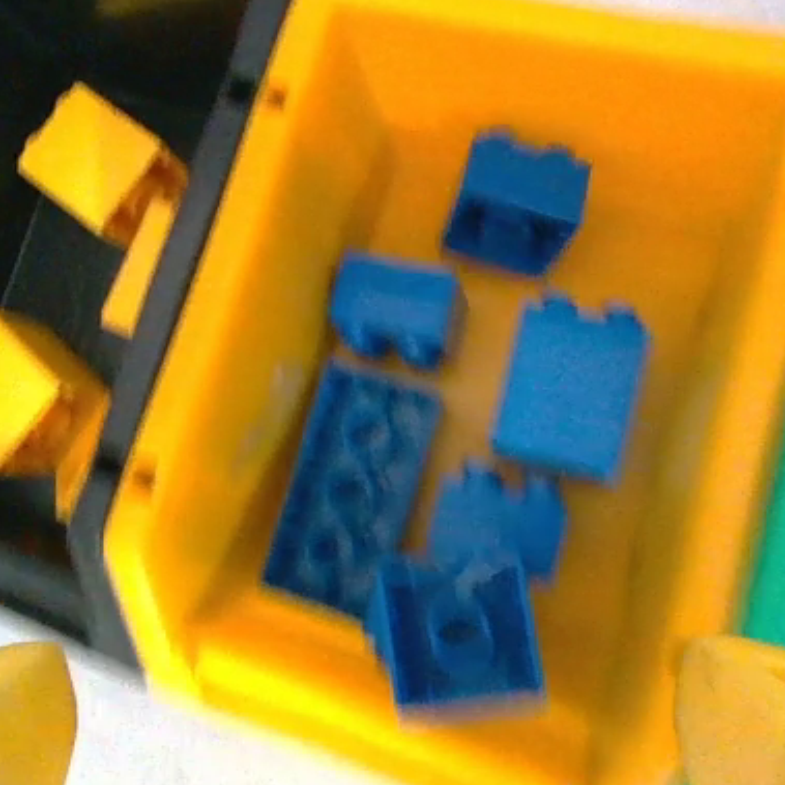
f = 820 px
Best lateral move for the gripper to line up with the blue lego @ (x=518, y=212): right.
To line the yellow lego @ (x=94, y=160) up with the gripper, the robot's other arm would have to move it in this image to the right.
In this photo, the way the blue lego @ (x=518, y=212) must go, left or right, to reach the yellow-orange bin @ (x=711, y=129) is right.
